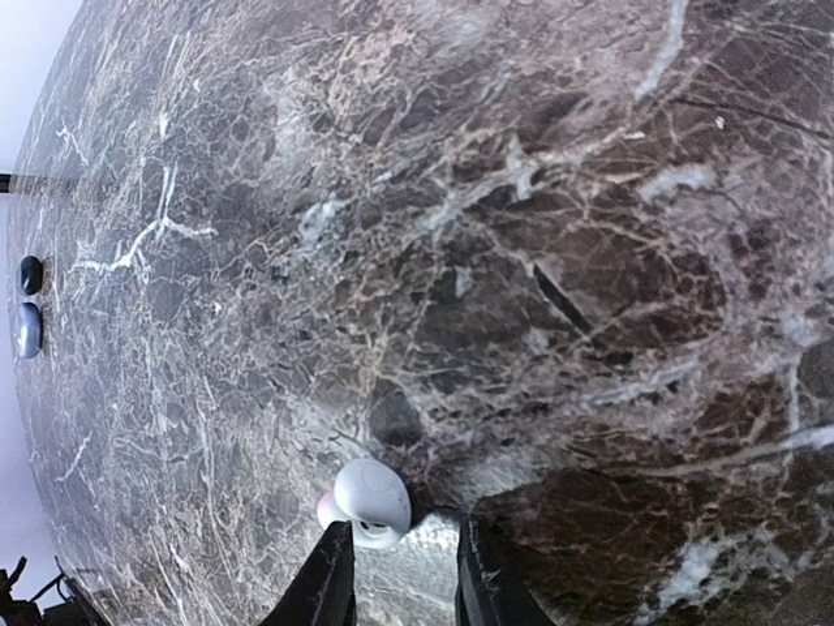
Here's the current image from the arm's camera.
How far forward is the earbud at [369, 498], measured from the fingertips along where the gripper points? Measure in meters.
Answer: 0.010 m.
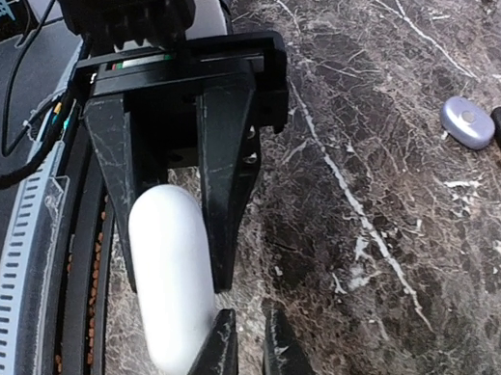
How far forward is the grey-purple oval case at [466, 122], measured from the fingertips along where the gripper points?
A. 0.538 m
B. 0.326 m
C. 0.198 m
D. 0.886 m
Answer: C
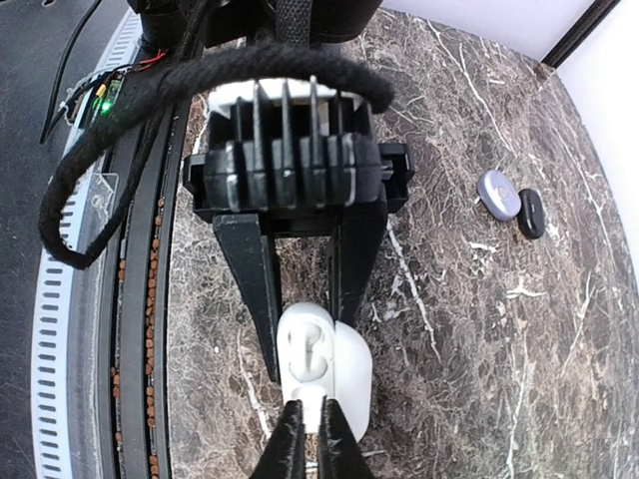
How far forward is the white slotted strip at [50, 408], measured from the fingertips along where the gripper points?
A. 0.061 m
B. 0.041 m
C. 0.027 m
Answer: A
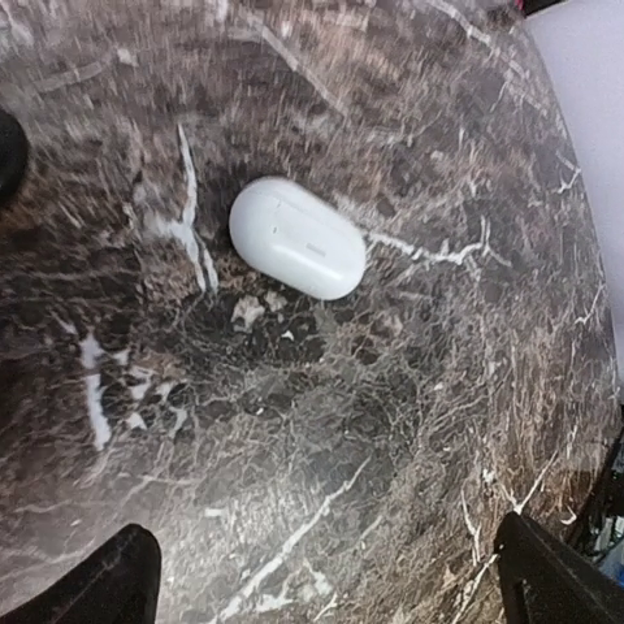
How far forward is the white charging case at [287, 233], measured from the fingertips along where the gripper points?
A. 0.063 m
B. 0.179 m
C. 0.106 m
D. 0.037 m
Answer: C
